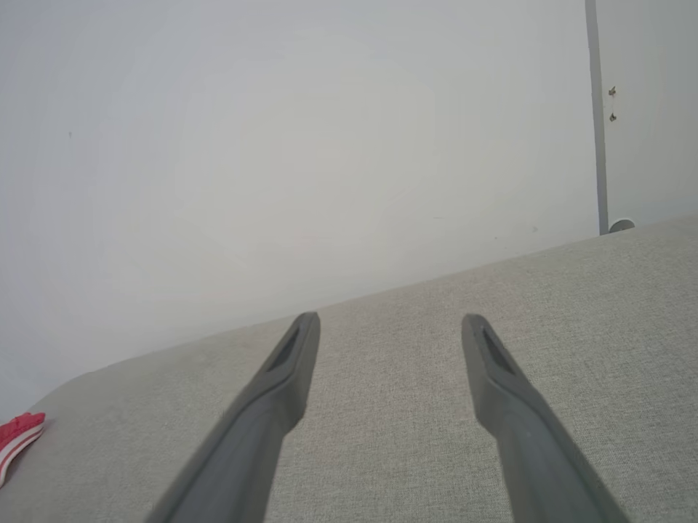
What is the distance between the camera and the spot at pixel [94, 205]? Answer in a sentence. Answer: The spot at pixel [94, 205] has a depth from the camera of 65.2 cm.
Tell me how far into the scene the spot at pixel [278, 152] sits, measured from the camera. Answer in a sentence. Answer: The spot at pixel [278, 152] is at a depth of 56.5 cm.
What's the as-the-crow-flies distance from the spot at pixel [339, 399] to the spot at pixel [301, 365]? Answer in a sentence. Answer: The vector from the spot at pixel [339, 399] to the spot at pixel [301, 365] has a length of 23.3 cm.
